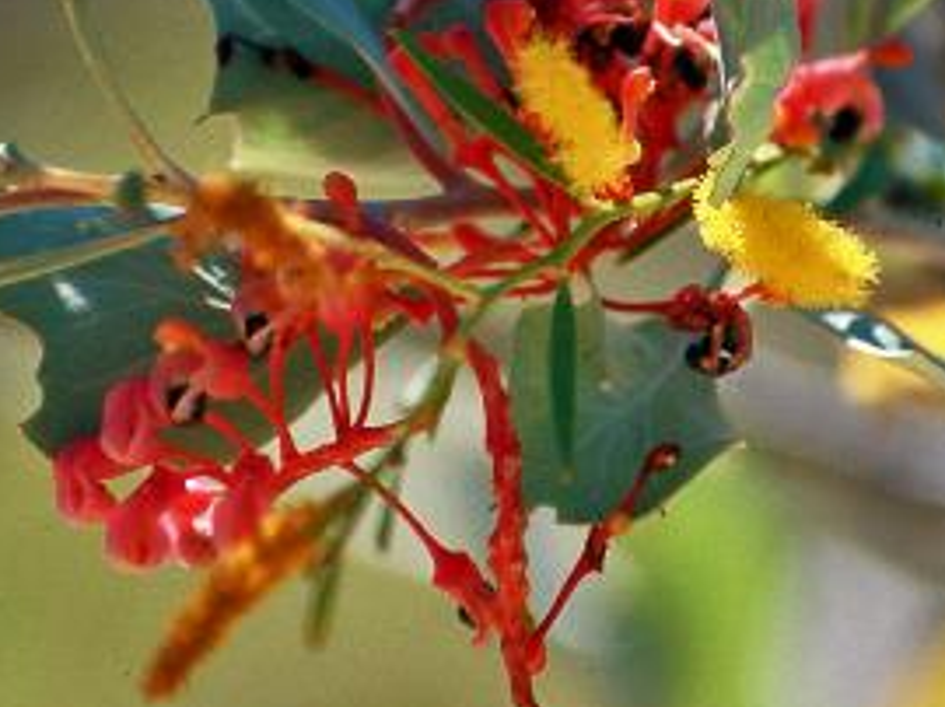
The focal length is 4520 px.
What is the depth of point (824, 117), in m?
0.497
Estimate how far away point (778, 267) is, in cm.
43.9
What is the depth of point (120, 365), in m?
0.471
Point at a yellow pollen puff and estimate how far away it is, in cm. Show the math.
Location: (789, 250)
Edges: (698, 208), (869, 285)
Span in pixels = √((869 - 698)² + (285 - 208)²) = 188 px
True span ≈ 1.8 cm
Depth = focal length × true span / span in pixels = 4520 × 1.8 / 188 = 43.3 cm
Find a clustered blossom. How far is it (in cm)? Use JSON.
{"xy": [449, 267], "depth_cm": 45.9}
